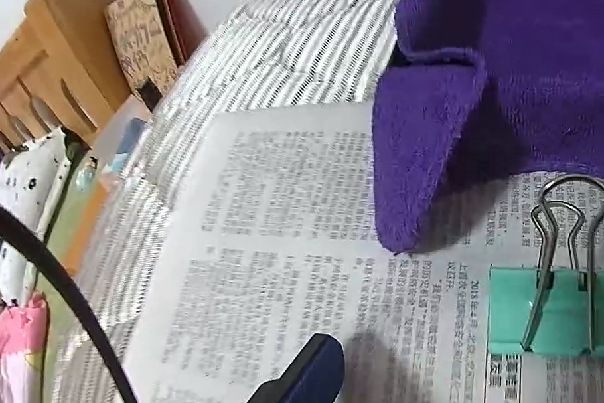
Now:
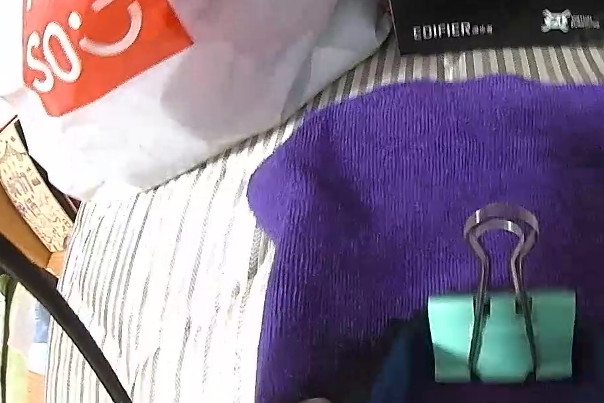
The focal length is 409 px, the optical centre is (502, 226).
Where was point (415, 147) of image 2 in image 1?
out of view
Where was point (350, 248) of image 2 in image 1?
out of view
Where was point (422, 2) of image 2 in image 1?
out of view
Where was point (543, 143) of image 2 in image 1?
out of view
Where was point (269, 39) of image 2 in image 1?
out of view
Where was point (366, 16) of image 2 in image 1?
out of view
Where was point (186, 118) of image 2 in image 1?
out of view
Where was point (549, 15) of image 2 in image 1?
out of view
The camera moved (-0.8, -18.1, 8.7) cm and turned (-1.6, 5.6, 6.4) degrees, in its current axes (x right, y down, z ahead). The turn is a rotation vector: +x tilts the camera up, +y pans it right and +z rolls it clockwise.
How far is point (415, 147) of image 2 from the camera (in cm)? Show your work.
Same point in image 1: out of view, so can't triangulate
Estimated depth ≈ 13.4 cm
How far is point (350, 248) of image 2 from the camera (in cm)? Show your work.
Same point in image 1: out of view, so can't triangulate
Estimated depth ≈ 12.2 cm
